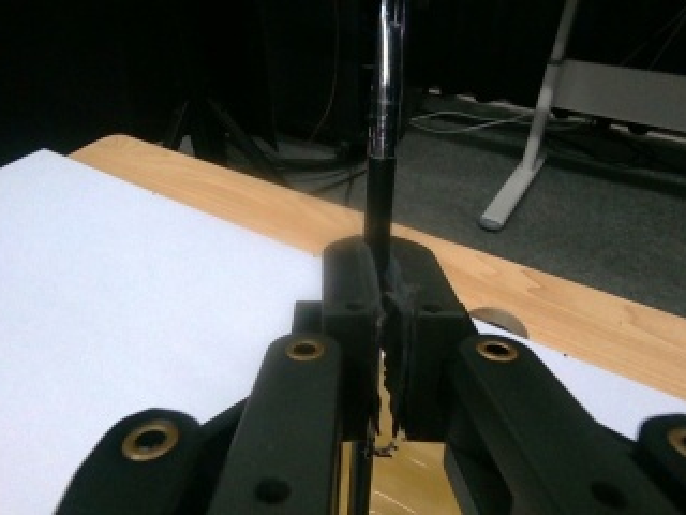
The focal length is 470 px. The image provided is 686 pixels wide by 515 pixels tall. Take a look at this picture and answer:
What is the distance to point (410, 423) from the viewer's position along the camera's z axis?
82 mm

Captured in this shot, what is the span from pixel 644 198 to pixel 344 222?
1490 millimetres

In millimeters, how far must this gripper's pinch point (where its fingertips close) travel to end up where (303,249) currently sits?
323

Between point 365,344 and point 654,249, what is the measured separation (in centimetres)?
157.1

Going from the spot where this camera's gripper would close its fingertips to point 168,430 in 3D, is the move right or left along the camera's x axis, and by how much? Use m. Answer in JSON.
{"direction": "left", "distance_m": 0.028}

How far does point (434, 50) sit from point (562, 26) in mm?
649

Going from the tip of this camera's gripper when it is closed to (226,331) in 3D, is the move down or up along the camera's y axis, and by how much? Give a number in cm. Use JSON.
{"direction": "down", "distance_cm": 4.5}

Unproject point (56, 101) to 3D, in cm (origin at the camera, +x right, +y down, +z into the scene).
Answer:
(-63.2, -34.3, 99.7)

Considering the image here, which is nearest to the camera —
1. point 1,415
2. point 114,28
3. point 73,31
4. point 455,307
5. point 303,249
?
point 455,307

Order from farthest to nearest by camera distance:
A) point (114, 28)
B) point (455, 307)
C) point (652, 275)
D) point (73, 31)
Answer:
point (652, 275), point (114, 28), point (73, 31), point (455, 307)

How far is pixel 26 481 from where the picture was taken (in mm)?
251

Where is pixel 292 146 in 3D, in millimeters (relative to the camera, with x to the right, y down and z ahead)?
(-204, -443, 1864)

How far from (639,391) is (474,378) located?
287 mm

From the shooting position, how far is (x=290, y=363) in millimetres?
70

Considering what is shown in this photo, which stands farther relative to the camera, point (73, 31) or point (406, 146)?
point (406, 146)

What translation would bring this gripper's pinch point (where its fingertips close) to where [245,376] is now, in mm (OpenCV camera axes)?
(-69, 70, 190)

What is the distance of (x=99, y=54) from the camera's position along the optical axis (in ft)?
3.57

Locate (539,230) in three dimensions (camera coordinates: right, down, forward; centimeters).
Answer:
(60.0, -8.2, 144.8)

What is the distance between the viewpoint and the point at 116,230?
42.5cm

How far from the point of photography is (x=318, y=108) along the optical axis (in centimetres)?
169.3

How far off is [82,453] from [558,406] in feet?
0.94

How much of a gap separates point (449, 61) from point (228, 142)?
0.98 meters

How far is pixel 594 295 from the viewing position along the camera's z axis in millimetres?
384

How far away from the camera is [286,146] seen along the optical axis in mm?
1863

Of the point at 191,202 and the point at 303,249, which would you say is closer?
the point at 303,249

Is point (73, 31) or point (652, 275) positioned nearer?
point (73, 31)

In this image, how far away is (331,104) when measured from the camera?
1.66 metres
